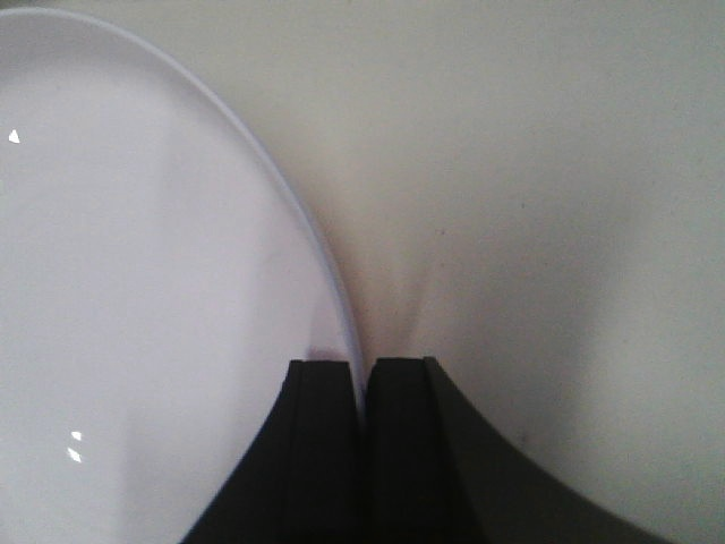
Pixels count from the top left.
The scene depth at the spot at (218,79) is 20.5 cm.
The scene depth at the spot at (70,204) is 17.0 cm.
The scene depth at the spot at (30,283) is 17.8 cm.
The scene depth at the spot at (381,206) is 16.9 cm.
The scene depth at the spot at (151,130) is 15.6 cm.
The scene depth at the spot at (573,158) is 15.0 cm.
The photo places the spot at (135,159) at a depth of 16.0 cm.
